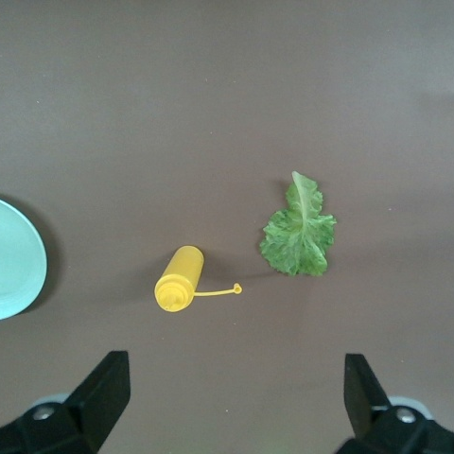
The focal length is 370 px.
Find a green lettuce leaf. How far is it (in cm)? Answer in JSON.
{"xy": [296, 243], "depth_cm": 57.3}
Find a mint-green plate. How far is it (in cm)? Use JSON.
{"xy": [2, 251], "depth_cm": 54.9}
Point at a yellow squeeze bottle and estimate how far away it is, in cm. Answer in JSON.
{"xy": [177, 286], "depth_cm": 42.7}
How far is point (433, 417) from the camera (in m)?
0.691
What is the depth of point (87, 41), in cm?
49.8
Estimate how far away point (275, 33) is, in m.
0.515
